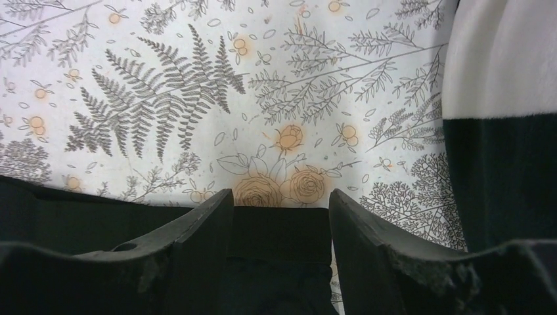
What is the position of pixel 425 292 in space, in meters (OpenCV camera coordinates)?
(0.027, 0.025, 0.053)

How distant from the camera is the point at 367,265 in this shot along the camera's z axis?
0.275 feet

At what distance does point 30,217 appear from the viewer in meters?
0.22

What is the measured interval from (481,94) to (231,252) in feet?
0.64

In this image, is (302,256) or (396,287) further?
(302,256)

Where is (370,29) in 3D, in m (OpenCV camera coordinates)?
(0.068, -0.100, 0.215)

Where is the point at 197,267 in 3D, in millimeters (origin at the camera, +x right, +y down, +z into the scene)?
(-27, 35, 92)

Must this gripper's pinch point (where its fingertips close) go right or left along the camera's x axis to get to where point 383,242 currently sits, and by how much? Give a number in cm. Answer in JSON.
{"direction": "right", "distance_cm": 3.0}

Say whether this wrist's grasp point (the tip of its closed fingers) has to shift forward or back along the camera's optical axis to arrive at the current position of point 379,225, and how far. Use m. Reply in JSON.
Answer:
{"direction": "back", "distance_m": 0.054}

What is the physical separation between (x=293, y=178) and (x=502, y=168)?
0.422 ft

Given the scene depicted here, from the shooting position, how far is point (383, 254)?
0.07 m

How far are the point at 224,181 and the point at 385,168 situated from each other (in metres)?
0.12

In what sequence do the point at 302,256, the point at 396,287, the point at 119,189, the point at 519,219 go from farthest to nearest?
1. the point at 119,189
2. the point at 302,256
3. the point at 519,219
4. the point at 396,287

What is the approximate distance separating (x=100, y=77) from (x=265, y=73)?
0.445 ft

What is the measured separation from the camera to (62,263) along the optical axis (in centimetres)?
4.1

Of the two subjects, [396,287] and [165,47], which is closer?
[396,287]

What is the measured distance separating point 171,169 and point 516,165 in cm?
22.1

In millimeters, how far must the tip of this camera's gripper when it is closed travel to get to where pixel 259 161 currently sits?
76

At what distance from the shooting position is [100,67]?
0.23 metres

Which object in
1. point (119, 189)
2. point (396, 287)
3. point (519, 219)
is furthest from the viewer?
point (119, 189)

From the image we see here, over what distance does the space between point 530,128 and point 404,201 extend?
100 mm

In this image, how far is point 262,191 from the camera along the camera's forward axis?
0.22m

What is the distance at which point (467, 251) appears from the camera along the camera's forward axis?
19.7 cm

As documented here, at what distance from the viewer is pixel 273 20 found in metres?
0.22

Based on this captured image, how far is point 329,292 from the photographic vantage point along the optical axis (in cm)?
20.2

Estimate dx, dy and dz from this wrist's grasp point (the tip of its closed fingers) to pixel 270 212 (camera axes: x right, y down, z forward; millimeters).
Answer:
(-7, 20, 64)

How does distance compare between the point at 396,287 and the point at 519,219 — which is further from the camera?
the point at 519,219
